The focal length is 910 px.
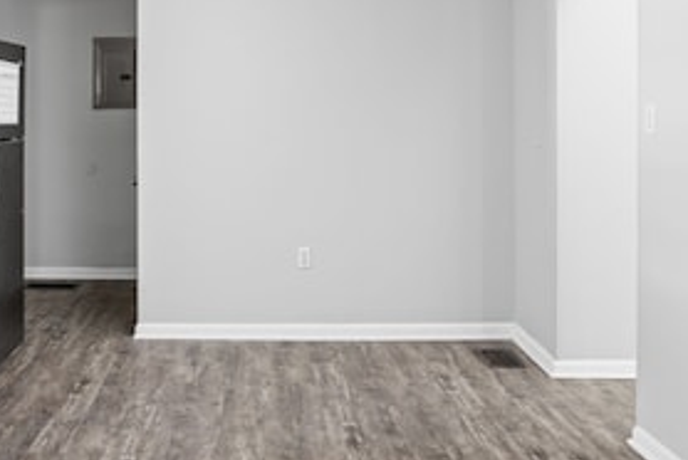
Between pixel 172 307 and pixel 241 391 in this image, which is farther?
pixel 172 307

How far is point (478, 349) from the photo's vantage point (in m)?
5.21

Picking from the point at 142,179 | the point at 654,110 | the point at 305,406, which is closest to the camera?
the point at 654,110

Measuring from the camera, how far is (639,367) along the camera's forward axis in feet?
12.3

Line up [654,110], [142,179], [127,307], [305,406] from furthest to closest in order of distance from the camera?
[127,307] → [142,179] → [305,406] → [654,110]

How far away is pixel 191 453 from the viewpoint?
358 cm

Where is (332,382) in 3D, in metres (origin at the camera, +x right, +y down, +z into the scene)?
(-0.07, 0.73, 4.56)

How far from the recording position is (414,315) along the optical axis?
5389 mm

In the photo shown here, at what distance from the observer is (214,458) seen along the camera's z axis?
11.6 ft

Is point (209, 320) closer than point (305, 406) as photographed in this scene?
No

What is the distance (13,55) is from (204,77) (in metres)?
1.08

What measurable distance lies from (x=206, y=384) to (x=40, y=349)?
1130 mm

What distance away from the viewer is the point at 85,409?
4.04m

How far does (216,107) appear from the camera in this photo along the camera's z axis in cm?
512

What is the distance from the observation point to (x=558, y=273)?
4683 mm

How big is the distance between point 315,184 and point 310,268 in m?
0.49

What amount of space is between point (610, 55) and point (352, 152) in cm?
149

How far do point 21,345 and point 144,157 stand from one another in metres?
1.24

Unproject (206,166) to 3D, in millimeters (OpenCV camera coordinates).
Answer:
(-792, -364, 5159)

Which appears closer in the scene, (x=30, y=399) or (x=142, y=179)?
(x=30, y=399)

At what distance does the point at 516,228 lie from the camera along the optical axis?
5.35 metres

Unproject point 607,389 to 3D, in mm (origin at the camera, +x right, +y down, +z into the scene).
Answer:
(1236, 739, 4567)

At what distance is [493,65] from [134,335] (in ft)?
8.53
